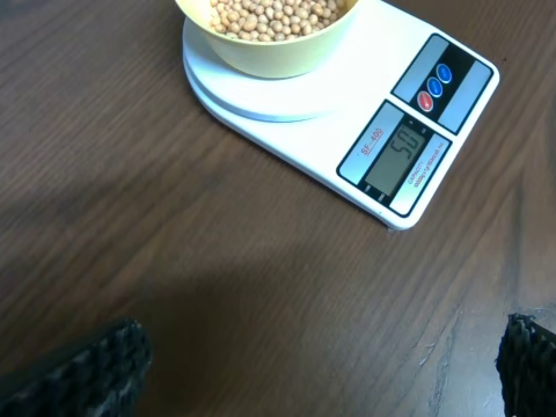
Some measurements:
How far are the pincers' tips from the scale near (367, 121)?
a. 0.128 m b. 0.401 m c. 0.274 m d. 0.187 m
d
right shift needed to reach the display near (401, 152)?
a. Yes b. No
a
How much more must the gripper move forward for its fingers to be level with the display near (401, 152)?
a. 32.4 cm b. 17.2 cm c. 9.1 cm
b
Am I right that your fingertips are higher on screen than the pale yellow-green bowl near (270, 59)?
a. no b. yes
a
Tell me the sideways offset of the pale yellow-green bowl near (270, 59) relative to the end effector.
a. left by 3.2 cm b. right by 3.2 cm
a
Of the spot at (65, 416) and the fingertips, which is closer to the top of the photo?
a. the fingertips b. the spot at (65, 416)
a
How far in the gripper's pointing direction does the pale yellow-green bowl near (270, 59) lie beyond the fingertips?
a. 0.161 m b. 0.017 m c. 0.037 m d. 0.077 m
a
